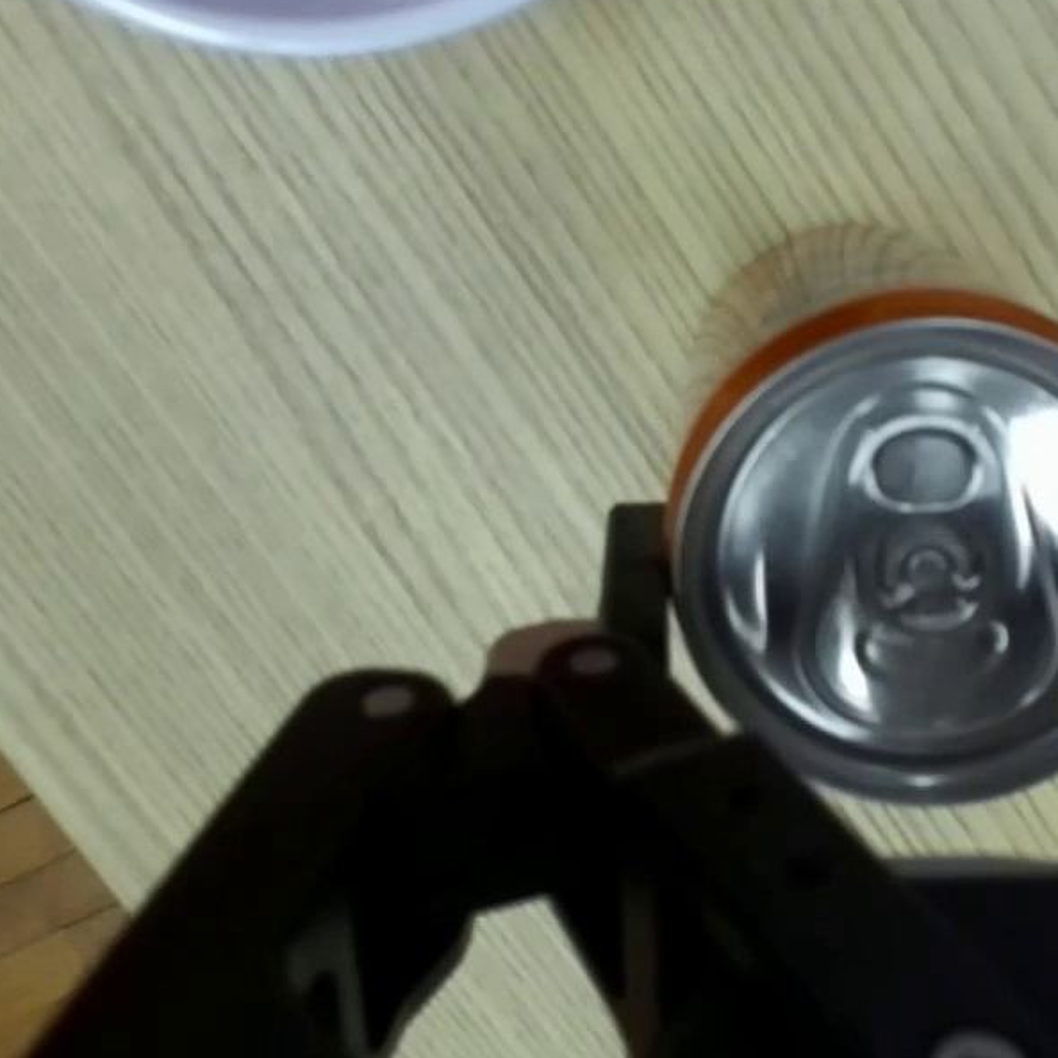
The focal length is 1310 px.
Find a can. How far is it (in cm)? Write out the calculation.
Position in the image: (925, 496)
Opposite edges: (874, 797), (984, 280)
Apparent size = √((984 − 874)² + (797 − 280)²) = 529 px
Real size ≈ 5.8 cm
Depth = focal length × real size / apparent size = 1310 × 5.8 / 529 = 14.4 cm
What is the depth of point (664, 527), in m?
0.15
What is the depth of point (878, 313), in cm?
13.8
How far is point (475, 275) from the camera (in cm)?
23.9
